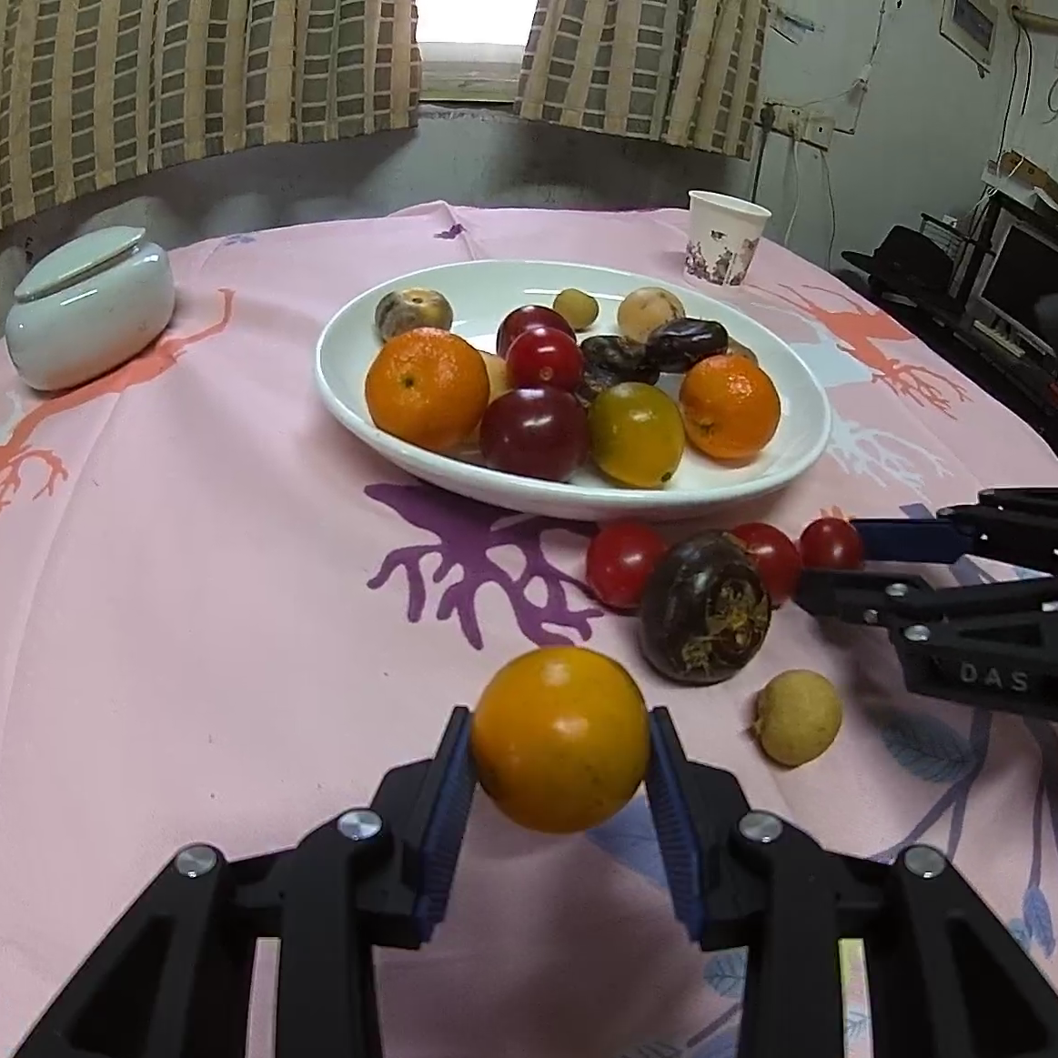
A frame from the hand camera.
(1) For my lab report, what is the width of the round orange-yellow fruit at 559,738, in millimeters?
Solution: Around 34mm across.
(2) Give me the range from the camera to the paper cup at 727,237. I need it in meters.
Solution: 0.384m or so.
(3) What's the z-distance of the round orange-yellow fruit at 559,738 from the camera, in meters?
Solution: About 0.096m.
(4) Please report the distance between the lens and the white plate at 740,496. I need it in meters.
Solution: That's 0.184m.
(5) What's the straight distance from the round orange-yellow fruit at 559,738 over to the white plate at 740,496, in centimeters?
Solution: 12.2cm
